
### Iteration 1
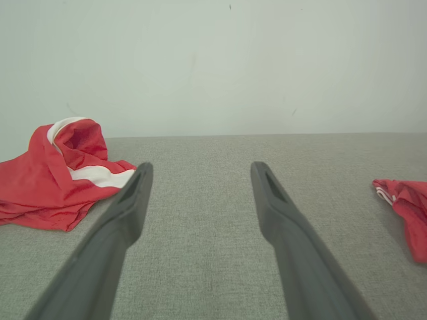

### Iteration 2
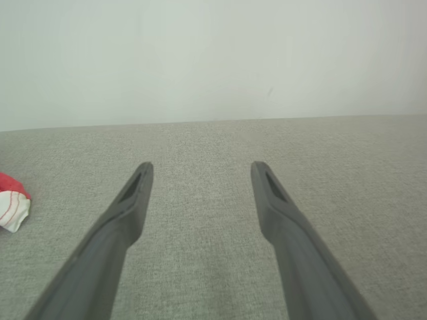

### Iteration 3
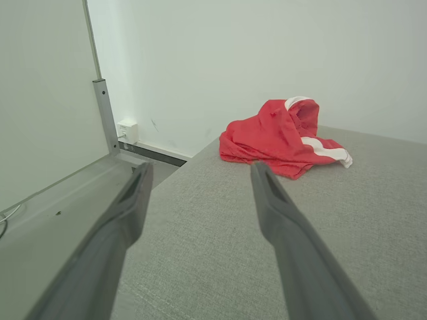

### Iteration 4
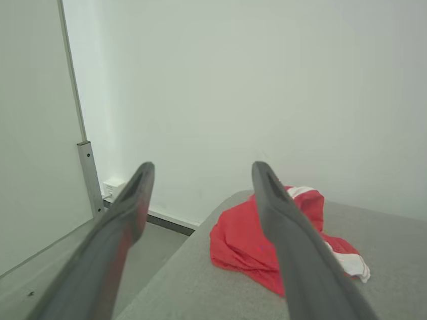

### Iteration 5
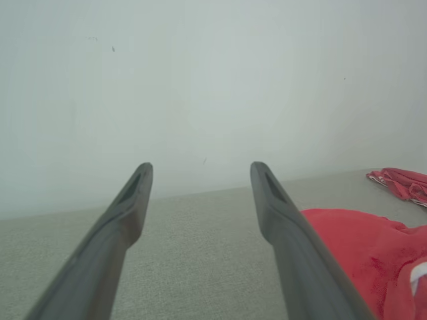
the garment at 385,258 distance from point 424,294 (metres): 0.038
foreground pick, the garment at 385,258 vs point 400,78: garment at 385,258
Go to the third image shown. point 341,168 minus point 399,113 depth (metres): -0.241
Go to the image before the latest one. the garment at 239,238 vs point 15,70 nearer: garment at 239,238
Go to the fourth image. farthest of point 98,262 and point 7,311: point 7,311
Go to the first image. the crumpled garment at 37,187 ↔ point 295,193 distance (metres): 0.317
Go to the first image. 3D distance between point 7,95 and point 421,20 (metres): 1.035
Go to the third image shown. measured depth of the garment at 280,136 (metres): 0.398
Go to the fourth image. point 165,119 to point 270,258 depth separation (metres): 0.481
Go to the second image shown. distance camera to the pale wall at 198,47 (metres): 0.470
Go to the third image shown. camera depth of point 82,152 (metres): 0.883
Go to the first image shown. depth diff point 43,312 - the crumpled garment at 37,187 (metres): -0.227
